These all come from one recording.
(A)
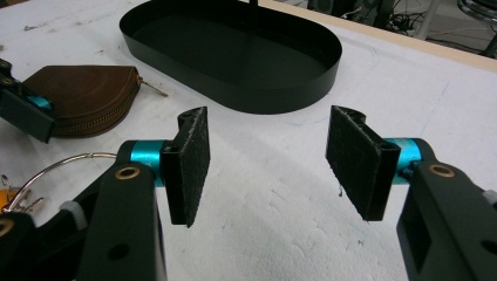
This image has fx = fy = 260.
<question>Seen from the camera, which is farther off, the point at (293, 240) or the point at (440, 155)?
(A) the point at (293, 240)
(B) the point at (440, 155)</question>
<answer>B</answer>
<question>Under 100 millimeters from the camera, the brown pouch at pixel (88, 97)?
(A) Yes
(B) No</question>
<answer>B</answer>
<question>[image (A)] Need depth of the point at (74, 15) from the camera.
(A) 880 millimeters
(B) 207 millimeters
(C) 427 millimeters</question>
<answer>C</answer>
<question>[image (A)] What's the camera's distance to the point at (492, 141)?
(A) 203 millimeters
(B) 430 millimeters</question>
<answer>A</answer>
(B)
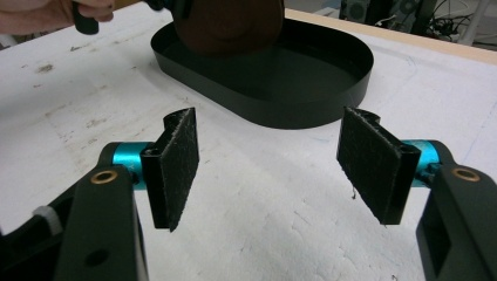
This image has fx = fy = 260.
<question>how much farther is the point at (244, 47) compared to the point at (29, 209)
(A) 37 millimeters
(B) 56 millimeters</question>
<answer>B</answer>
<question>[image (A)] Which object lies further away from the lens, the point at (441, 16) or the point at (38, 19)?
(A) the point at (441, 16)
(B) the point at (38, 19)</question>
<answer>A</answer>
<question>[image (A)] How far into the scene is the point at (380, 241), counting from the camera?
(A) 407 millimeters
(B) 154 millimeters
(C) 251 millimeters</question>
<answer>B</answer>
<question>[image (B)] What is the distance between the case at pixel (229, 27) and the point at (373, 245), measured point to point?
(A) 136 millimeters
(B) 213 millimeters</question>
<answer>B</answer>
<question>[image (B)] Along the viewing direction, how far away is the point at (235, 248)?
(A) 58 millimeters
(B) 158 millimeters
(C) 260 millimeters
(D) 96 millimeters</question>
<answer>B</answer>
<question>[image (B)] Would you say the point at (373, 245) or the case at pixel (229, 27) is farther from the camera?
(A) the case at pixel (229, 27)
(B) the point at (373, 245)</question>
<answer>A</answer>
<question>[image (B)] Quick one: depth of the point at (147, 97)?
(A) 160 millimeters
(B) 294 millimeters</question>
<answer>B</answer>
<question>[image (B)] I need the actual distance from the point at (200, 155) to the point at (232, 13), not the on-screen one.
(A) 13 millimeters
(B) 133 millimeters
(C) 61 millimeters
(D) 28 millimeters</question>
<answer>B</answer>
